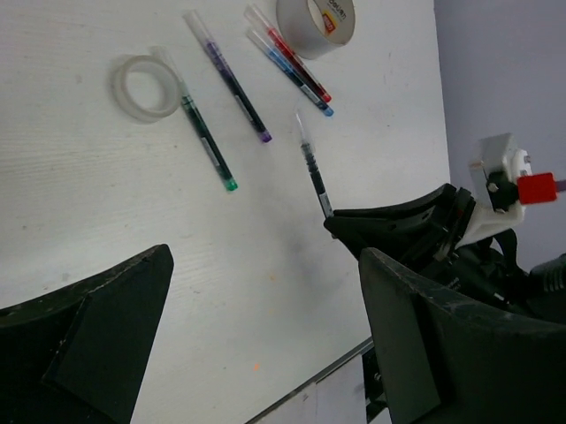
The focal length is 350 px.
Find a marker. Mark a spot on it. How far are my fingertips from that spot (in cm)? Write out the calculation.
Where the fingertips would meet: at (263, 254), depth ≈ 14.9 cm
Marker: at (263, 43), depth ≈ 37.2 cm
Ahead = object depth - fingertip depth = 37.2 - 14.9 = 22.3 cm
Right of the fingertips ≈ -0.8 cm
Down from the fingertips ≈ -20.2 cm
Total distance = √(ahead² + right² + down²) = √(22.3² + (-0.8)² + (-20.2)²) = 30.1 cm
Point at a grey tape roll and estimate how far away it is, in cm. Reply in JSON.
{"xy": [313, 33], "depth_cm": 36.9}
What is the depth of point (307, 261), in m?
0.421
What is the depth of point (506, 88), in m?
0.608
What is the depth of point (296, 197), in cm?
40.9
